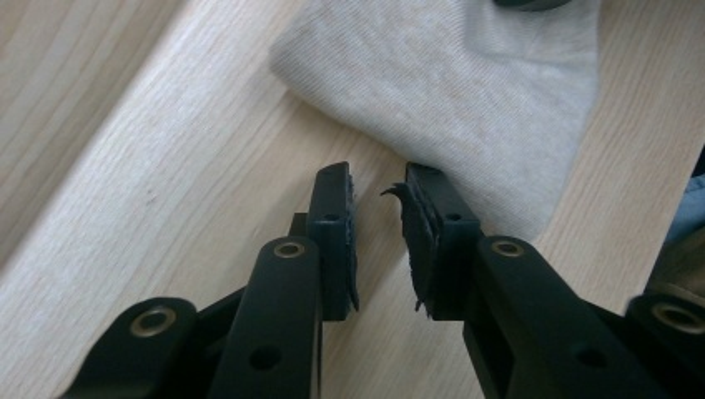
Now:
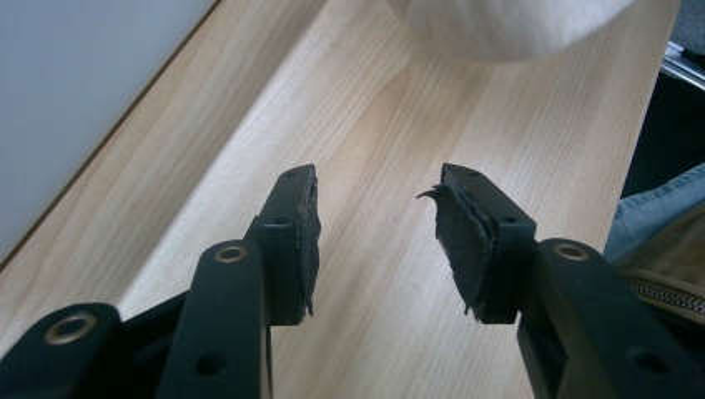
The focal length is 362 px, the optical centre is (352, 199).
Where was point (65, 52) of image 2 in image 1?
out of view
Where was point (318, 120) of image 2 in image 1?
[249, 91]
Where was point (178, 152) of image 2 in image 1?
[23, 139]
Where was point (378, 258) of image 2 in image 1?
hidden
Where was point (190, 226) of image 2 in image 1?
[46, 259]
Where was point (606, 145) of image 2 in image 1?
[666, 138]
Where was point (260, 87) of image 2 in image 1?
[157, 33]
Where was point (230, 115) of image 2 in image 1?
[108, 80]
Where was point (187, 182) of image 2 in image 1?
[39, 188]
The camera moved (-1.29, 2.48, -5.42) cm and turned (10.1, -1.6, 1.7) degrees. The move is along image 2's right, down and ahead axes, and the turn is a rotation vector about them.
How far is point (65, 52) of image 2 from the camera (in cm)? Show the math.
Same point in image 1: out of view, so can't triangulate
Estimated depth ≈ 12.1 cm
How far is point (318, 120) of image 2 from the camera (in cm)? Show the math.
Same point in image 1: (249, 91)
Lens distortion: small
Without the rotation = (249, 91) rotated by (-10.1, 1.6, -1.7) degrees = (261, 161)
Parallax in x = 261 - 318 = -57 px
Pixels from centre = 261 - 352 = -91 px
Depth = (focal length · move right - pixels from centre · move ahead) / parallax = (362 · (-1.29) - (-91) · (-5.42)) / (-57) = (-466.98 - 493.22) / (-57) = -960.2 / (-57) = 16.8 cm
